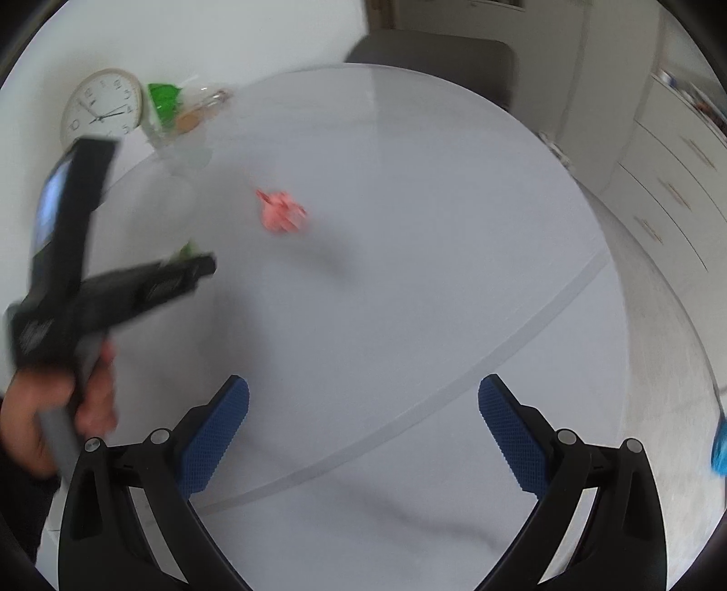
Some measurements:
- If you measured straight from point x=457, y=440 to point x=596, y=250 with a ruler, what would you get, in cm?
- 23.8cm
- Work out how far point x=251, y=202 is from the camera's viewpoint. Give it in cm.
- 29.2cm
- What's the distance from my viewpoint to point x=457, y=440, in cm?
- 16.4cm
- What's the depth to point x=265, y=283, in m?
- 0.237m
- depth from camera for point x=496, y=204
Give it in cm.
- 25.2cm
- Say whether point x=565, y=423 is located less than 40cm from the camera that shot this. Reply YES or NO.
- YES
